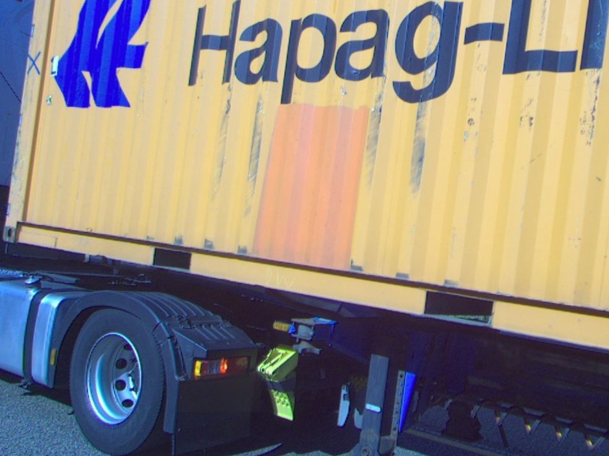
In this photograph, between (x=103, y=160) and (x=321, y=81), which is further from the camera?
(x=103, y=160)

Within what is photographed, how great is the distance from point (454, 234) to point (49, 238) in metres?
3.41

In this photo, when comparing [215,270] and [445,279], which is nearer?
[445,279]

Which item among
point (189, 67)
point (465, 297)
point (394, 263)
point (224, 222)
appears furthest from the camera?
point (189, 67)

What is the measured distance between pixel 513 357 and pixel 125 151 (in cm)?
295

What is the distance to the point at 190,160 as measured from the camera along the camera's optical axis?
4322 millimetres

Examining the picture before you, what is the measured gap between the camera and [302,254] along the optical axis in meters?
3.60

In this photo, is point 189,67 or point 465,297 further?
point 189,67

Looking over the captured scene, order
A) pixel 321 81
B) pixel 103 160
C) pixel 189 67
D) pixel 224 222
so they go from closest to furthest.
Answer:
pixel 321 81
pixel 224 222
pixel 189 67
pixel 103 160

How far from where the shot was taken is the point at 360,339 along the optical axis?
3809 mm

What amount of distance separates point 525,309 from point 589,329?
11.7 inches

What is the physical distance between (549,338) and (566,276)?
0.27 meters

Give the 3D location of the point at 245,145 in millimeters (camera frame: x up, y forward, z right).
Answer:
(477, 3985, -339)

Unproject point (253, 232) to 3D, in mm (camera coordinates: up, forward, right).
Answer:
(-32, 3832, -285)

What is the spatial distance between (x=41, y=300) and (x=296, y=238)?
250 centimetres

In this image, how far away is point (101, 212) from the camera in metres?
4.86

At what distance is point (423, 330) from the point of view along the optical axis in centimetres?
415

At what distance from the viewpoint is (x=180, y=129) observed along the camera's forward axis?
4.34 metres

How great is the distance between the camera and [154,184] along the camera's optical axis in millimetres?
4479

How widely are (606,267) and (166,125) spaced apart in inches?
118

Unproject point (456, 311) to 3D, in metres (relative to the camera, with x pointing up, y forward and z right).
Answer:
(-0.40, 3.13, 0.77)

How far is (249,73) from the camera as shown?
13.0 feet

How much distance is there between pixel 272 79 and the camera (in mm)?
3829
